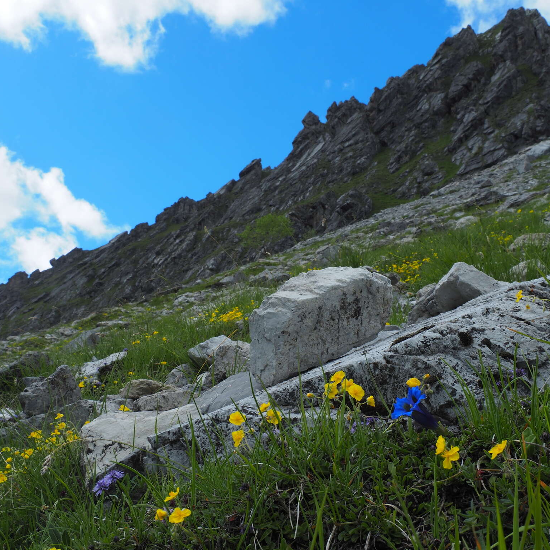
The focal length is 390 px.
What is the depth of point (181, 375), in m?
4.816
